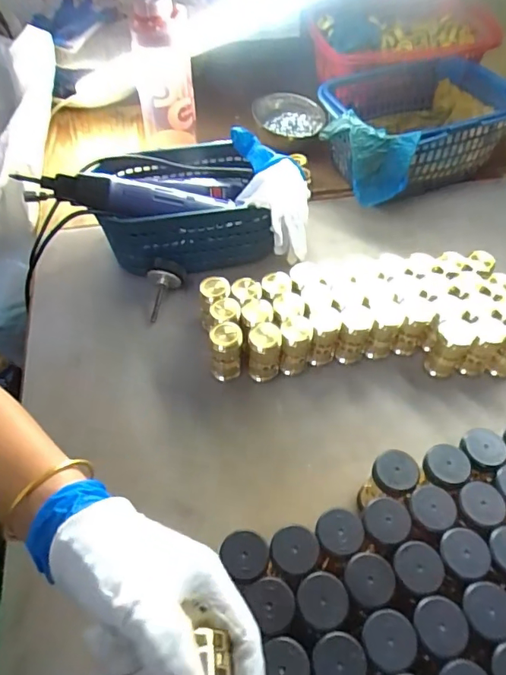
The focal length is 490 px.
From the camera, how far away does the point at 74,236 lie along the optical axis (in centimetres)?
64.0

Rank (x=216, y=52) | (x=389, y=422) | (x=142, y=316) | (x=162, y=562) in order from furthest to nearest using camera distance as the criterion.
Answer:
(x=216, y=52) → (x=142, y=316) → (x=389, y=422) → (x=162, y=562)

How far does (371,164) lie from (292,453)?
1.200 ft

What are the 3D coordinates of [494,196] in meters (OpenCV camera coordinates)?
(0.334, -0.195, 0.682)

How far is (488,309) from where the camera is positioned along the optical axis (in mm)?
506

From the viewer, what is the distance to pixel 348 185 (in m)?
0.707

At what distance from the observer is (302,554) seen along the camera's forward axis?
34.1 cm

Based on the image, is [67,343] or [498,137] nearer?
[67,343]

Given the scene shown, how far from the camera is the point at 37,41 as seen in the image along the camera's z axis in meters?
0.658

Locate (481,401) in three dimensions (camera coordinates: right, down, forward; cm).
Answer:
(23.5, 6.6, 51.0)

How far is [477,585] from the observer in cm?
33.1

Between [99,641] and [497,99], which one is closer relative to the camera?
[99,641]

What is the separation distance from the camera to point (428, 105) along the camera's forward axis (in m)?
0.752

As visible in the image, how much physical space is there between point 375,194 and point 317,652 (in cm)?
51.0

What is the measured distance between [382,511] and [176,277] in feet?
1.099

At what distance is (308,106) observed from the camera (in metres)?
0.744

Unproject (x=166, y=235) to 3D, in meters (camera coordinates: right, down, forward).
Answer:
(-0.097, -0.114, 0.551)

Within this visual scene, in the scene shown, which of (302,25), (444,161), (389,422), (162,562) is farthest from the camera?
(302,25)

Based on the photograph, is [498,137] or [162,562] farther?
[498,137]

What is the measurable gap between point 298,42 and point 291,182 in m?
0.375

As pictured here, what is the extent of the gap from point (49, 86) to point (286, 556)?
2.215 ft

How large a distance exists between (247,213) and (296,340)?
166mm

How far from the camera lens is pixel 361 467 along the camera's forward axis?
457 mm
